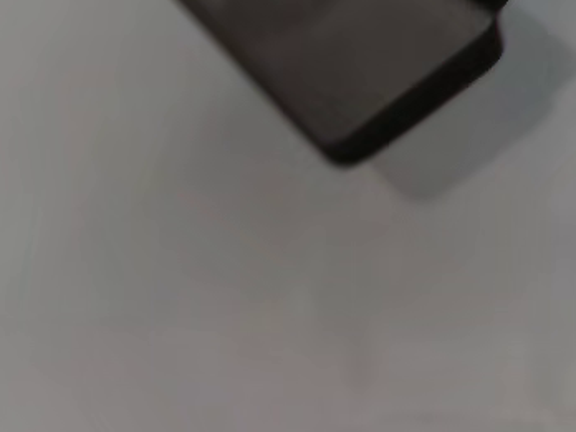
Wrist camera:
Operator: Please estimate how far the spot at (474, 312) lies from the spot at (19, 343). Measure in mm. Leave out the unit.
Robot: 168
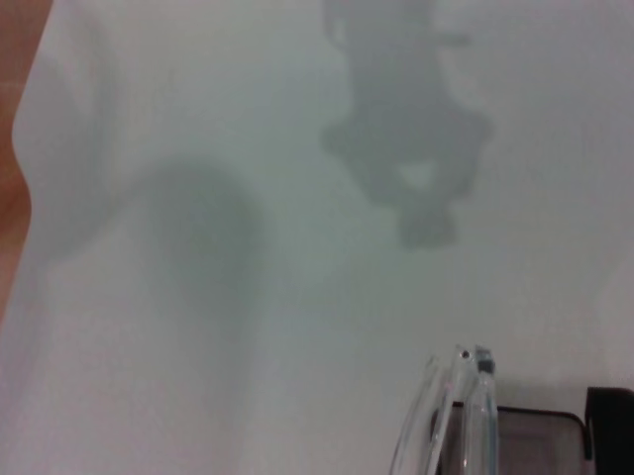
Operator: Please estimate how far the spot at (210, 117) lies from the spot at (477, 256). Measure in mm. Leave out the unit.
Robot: 162
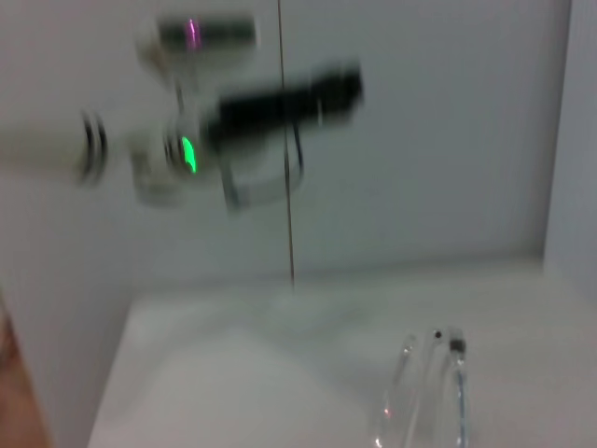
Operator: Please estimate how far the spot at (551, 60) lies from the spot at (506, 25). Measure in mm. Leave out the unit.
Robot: 84
